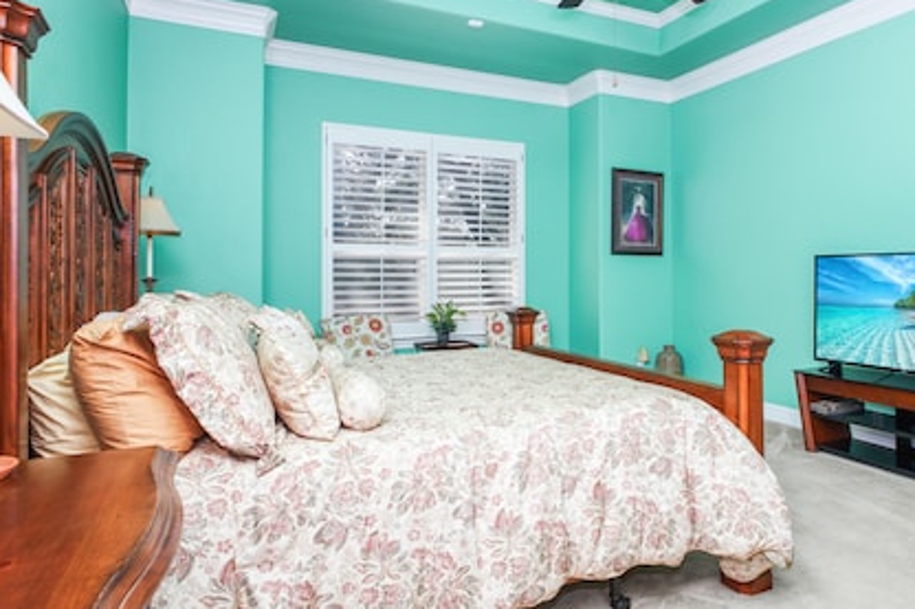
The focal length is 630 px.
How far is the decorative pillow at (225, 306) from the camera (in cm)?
220.6
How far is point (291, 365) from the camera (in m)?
1.770
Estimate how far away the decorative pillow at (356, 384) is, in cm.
185.7
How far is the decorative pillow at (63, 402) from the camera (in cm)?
151.3
